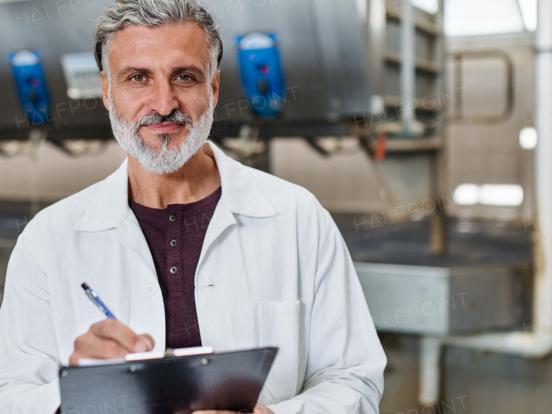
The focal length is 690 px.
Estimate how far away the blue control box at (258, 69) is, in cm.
284.0
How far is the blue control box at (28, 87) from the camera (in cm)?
351.6
